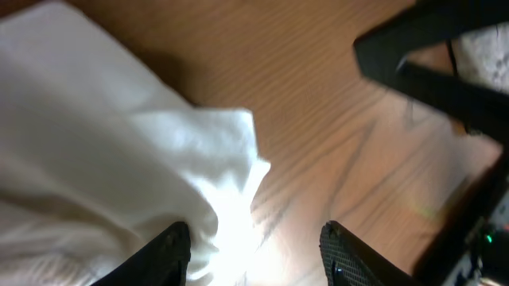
The horizontal offset in the image from the tool tip to the gathered white cloth @ (126, 162) is 7 cm left.
